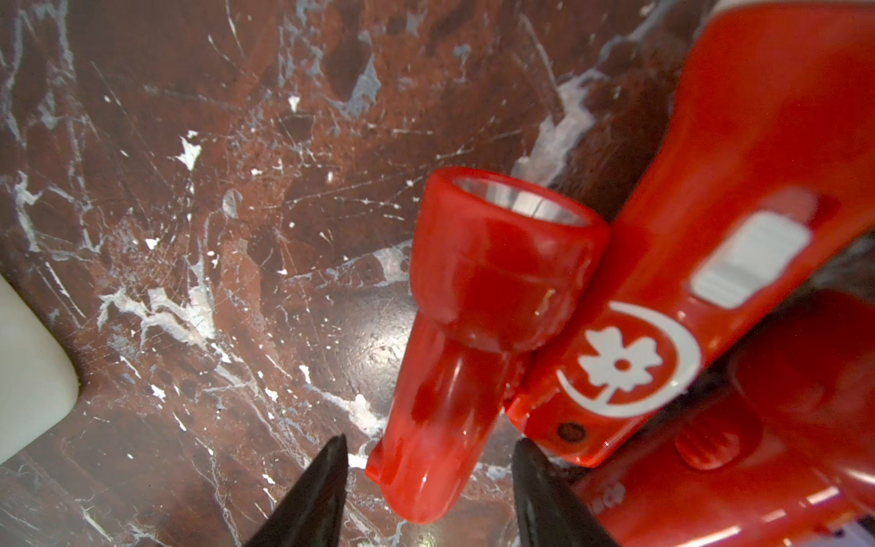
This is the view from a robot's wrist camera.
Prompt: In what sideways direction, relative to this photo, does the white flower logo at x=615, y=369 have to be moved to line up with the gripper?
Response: left

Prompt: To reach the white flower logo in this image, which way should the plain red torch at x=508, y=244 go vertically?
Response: down

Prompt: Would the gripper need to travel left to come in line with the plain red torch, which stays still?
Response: no

